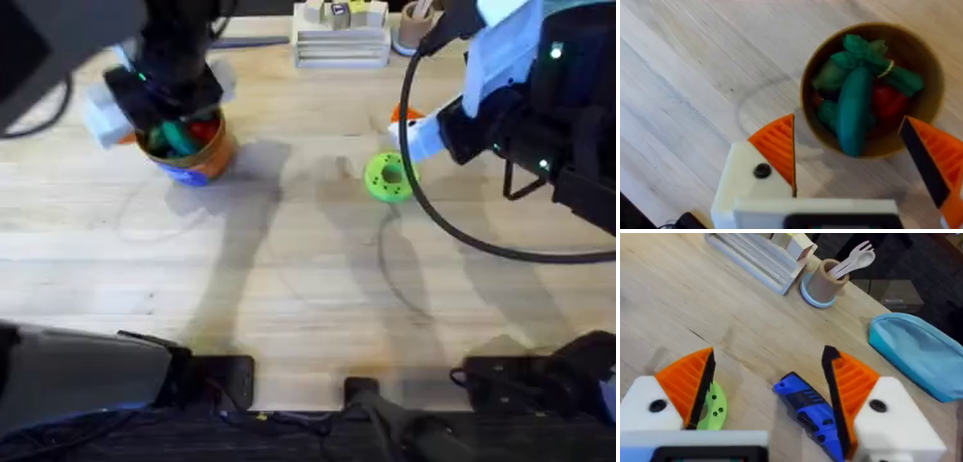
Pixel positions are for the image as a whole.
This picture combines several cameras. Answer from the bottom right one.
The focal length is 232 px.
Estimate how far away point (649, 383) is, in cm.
12.9
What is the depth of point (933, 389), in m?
0.449
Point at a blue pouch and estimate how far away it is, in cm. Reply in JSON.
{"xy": [919, 354], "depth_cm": 43.2}
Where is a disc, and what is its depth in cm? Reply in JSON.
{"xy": [711, 408], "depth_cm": 30.4}
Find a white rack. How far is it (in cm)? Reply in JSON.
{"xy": [754, 258], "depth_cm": 43.1}
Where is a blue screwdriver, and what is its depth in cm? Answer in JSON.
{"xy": [807, 408], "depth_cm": 31.7}
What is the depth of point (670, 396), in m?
0.127
